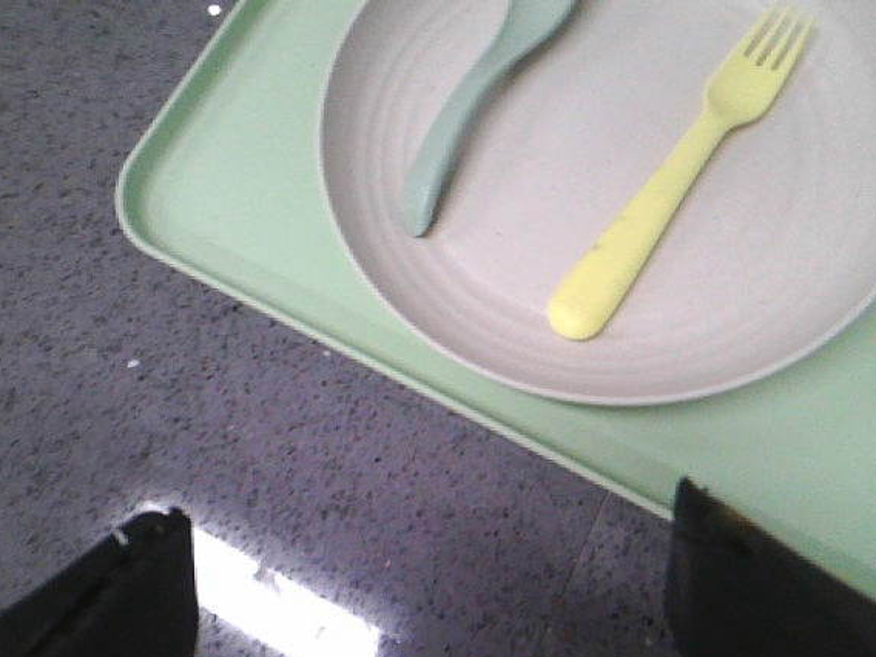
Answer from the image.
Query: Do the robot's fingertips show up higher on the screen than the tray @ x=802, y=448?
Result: no
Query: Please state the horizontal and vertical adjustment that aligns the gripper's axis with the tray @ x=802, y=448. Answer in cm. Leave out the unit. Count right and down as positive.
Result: [13.3, 5.5]
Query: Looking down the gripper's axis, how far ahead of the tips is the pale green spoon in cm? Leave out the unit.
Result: 25.8
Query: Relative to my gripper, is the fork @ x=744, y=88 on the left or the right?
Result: right
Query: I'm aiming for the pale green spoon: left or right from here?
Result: right
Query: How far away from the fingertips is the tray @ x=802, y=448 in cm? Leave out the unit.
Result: 20.3
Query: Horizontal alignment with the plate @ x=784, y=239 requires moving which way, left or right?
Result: right
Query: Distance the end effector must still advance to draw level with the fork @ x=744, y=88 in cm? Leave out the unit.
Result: 23.3
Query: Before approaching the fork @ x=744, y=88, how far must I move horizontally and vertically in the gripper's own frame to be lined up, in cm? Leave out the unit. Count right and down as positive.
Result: [13.1, -6.2]
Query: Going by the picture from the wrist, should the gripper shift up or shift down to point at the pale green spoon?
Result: up
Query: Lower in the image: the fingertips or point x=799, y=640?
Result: point x=799, y=640
